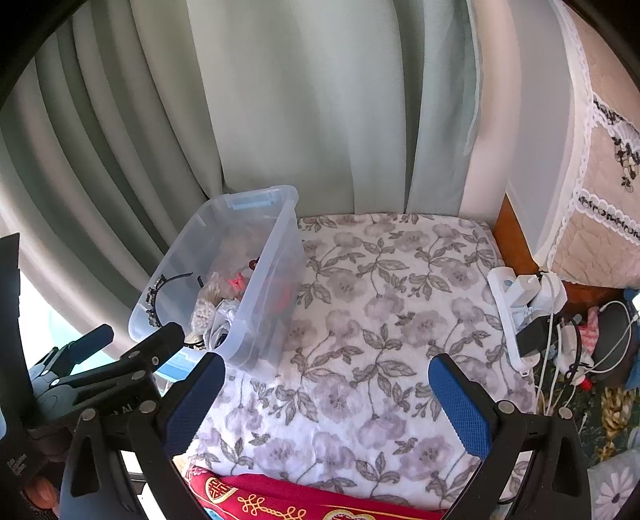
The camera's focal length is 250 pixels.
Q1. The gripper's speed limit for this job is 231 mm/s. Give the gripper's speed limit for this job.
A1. 231 mm/s

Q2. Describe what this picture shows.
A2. A robot gripper faces a floral-patterned surface with a clear plastic bin of small items on the left, a white power strip with cables on the right, a red patterned item in front and a grey-green curtain behind.

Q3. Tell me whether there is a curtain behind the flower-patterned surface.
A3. Yes, a curtain hangs behind the flower-patterned surface.

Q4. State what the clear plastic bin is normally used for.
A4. It is normally used for storing and organising small items.

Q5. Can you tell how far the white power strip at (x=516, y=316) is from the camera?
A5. 12 in.

